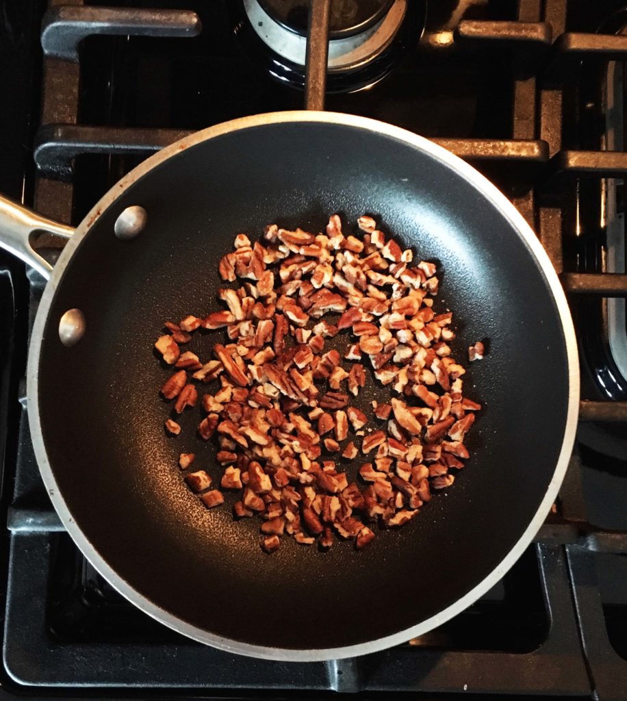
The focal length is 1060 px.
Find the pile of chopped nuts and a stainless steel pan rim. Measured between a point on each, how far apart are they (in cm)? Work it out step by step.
Pile of chopped nuts: at (317, 385), depth: about 53.0 cm
Stainless steel pan rim: at (552, 486), depth: about 47.2 cm
Gap across the image: about 11.3 cm
Depth gap = 53.0 - 47.2 = 5.8 cm
Total distance = sqrt(gap across the image^2 + depth gap^2) = sqrt(11.3^2 + 5.8^2) = 12.7 cm
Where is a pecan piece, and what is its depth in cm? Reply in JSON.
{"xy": [231, 366], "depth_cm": 52.0}
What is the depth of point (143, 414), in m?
0.518
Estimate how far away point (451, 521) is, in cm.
51.6
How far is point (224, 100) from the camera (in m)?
0.527
